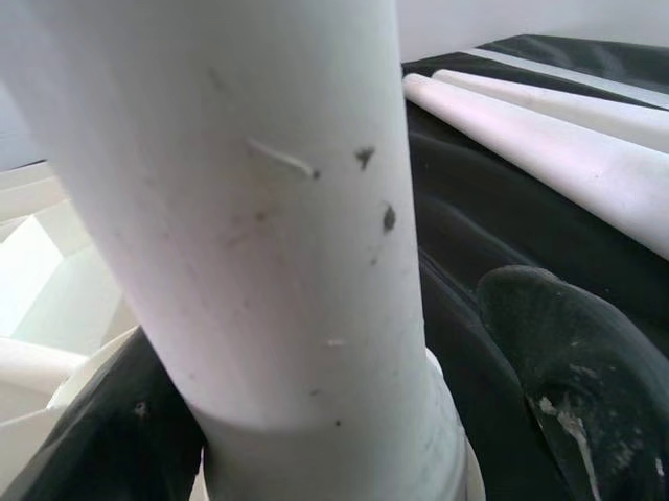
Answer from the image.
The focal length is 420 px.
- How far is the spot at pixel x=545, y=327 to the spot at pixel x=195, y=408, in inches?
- 2.3 inches
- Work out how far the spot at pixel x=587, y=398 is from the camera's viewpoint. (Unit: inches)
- 2.4 inches
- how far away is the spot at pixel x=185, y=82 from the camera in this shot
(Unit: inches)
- 1.6 inches
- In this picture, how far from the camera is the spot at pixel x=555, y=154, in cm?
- 27.4 centimeters
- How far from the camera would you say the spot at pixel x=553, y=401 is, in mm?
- 66 millimeters
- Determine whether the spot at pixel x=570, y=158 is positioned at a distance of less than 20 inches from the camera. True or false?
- true
